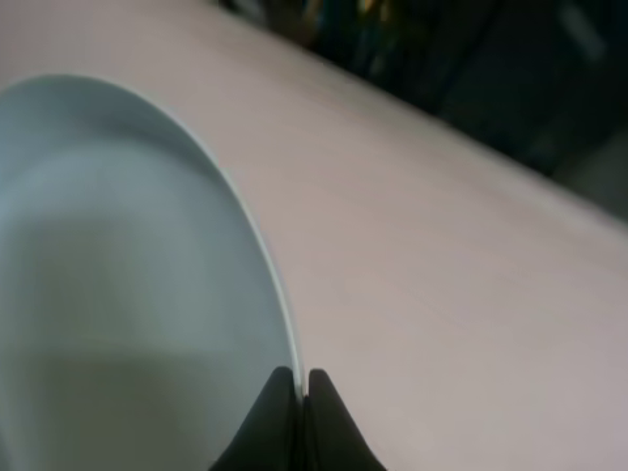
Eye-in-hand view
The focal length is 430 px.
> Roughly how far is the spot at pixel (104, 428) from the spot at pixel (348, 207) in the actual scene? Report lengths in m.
Straight line: 0.339 m.
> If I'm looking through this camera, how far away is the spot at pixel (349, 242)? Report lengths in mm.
The spot at pixel (349, 242) sits about 452 mm away.
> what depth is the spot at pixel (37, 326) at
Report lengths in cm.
It's 14.0 cm away.
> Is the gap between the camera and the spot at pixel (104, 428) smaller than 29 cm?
Yes.
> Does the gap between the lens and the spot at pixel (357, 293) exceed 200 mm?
Yes.
